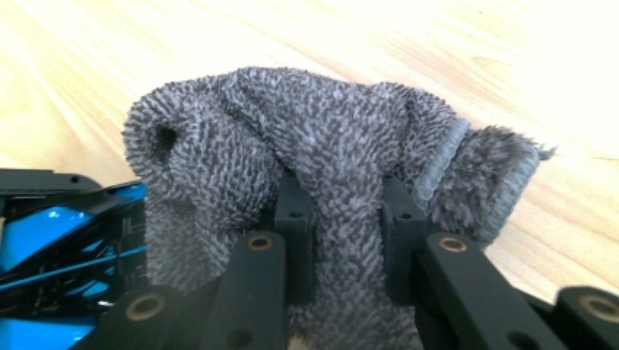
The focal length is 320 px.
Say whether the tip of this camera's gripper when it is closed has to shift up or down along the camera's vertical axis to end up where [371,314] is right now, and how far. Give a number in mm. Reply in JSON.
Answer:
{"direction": "down", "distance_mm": 28}

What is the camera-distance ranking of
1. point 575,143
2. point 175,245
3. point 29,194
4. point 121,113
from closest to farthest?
point 175,245, point 29,194, point 575,143, point 121,113

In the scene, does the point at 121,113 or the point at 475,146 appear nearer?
the point at 475,146

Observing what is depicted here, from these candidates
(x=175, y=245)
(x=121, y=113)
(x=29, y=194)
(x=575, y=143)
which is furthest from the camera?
(x=121, y=113)

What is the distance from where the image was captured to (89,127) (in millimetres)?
165

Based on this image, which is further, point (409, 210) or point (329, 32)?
point (329, 32)

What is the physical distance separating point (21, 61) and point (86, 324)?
0.167 metres

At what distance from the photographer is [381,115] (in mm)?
92

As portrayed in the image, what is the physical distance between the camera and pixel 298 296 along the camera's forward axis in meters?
0.073

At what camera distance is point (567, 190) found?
13.9cm

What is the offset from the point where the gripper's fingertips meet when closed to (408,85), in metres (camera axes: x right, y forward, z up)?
(0.042, 0.049, 0.052)

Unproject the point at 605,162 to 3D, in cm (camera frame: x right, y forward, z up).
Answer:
(13.3, 14.2, 0.5)

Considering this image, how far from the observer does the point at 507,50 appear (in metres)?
0.165

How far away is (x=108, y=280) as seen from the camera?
0.326 feet

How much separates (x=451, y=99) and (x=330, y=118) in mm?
98

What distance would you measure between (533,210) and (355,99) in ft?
0.336

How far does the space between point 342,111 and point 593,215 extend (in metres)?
0.126

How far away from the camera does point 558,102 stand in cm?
15.3

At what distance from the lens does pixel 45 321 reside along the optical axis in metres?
0.107

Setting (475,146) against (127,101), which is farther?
(127,101)

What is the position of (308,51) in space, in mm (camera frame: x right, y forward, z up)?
(0, 173, 67)

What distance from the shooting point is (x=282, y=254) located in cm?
6.6

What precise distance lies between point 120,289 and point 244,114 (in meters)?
0.064

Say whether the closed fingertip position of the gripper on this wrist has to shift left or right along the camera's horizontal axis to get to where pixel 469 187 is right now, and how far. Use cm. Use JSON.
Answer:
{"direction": "right", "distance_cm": 3.6}

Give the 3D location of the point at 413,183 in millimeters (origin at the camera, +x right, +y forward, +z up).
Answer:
(32, 98, -3)

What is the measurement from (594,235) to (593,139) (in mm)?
46

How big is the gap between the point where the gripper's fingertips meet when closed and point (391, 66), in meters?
0.090
